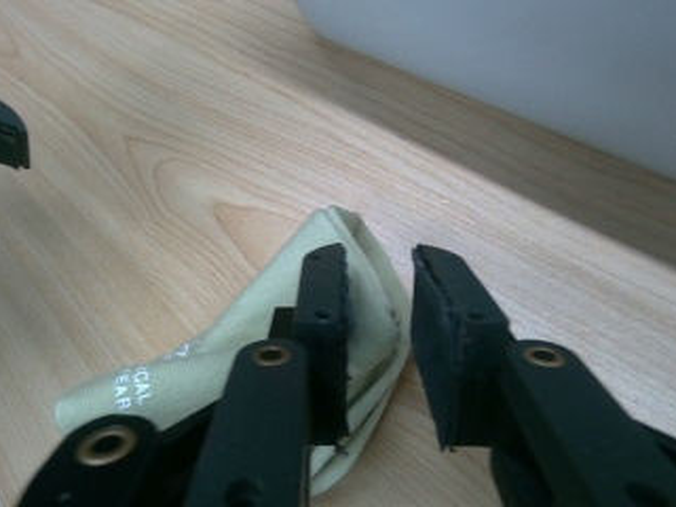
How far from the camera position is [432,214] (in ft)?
0.498

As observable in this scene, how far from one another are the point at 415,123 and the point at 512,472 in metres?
0.128

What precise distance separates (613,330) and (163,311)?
146mm

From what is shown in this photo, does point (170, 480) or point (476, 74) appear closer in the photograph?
point (170, 480)

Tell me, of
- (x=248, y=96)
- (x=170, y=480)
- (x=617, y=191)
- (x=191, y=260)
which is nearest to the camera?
(x=170, y=480)

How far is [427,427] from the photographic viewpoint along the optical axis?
12.6 cm

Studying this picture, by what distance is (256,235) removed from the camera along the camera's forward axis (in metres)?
0.170

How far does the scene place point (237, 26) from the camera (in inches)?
8.92

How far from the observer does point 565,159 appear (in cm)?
14.5

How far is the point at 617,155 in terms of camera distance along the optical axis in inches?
5.28

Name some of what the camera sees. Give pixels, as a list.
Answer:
- cloth (210, 368)

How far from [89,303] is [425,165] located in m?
0.141

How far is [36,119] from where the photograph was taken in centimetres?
24.9

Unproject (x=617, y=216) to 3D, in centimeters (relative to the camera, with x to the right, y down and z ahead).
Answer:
(8.1, -1.1, 13.2)

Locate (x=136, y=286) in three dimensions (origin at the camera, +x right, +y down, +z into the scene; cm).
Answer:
(-7.9, 1.3, 17.9)

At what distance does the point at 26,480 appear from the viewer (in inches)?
6.27

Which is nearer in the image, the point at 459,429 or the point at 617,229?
the point at 459,429

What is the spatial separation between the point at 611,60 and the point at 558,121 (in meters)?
0.034
